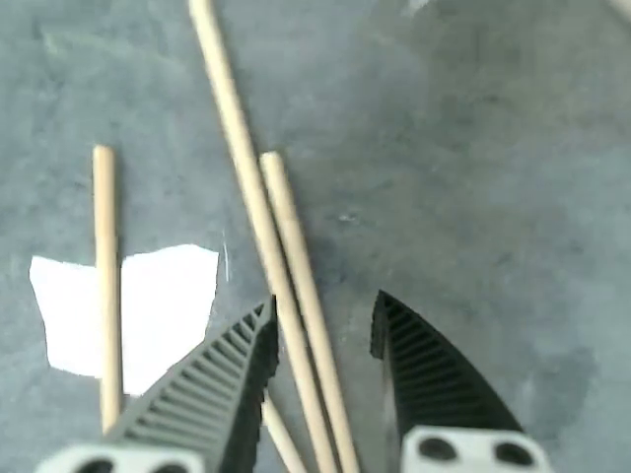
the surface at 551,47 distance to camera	14.7 cm
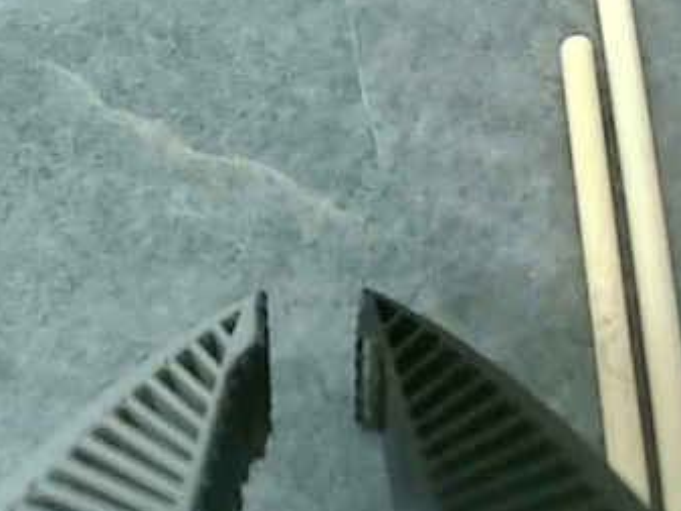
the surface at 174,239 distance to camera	16.1 cm
